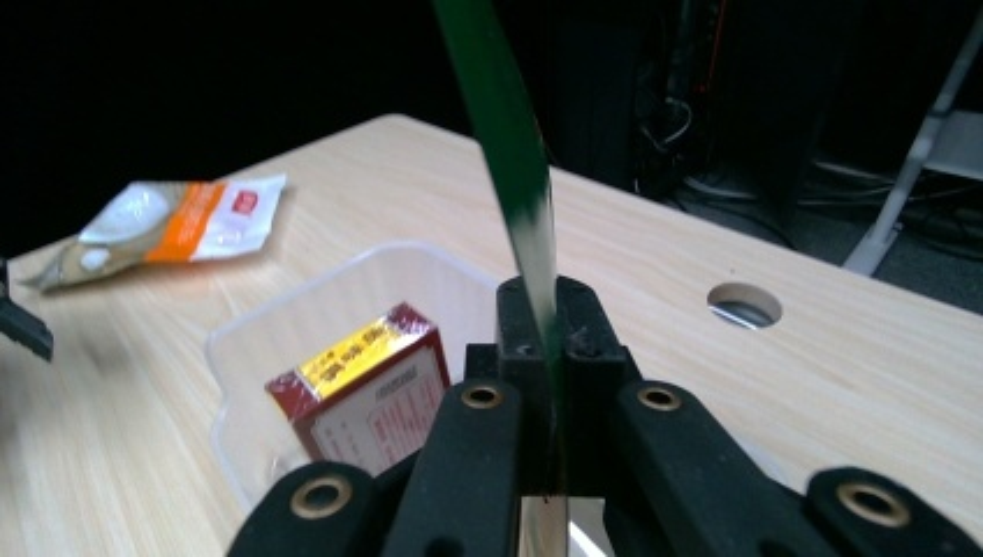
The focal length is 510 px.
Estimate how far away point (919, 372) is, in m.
0.303
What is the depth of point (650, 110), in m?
1.515
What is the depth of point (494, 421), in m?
0.065
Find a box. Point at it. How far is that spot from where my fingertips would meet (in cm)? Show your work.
Where the fingertips would meet: at (530, 307), depth ≈ 11.2 cm
Box: at (360, 395), depth ≈ 17.2 cm
Ahead = object depth - fingertip depth = 17.2 - 11.2 = 6.0 cm
Right of the fingertips ≈ -5.3 cm
Down from the fingertips ≈ 3.3 cm
Straight-line distance = √(ahead² + right² + down²) = √(6.0² + (-5.3)² + 3.3²) = 8.7 cm
